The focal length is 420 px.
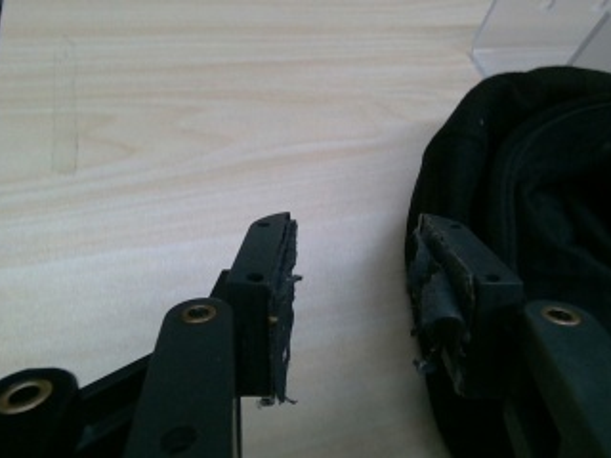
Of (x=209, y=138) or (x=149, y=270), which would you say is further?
(x=209, y=138)

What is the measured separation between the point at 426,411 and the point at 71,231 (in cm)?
15.3

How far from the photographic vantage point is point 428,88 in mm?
241

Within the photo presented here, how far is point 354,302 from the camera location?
0.167 meters

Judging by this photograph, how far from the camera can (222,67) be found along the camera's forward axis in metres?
0.224

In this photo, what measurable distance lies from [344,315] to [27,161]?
0.488ft

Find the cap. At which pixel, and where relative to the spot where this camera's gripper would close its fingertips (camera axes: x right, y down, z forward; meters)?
[585,220], offset (0.108, 0.001, 0.060)

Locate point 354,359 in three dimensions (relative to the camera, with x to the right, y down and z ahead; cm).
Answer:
(1.8, 4.9, 15.6)

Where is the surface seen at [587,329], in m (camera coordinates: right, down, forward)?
(0.045, 0.016, 0.064)

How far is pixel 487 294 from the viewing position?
72 millimetres

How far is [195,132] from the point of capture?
200 millimetres

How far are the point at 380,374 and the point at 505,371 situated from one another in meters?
0.087

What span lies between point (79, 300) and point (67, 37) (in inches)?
5.89

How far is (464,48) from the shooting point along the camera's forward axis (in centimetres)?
26.7

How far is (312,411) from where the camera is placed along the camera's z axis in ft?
0.475

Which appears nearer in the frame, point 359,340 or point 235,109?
point 359,340

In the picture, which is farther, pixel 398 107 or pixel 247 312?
pixel 398 107

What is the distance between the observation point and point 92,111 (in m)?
0.198
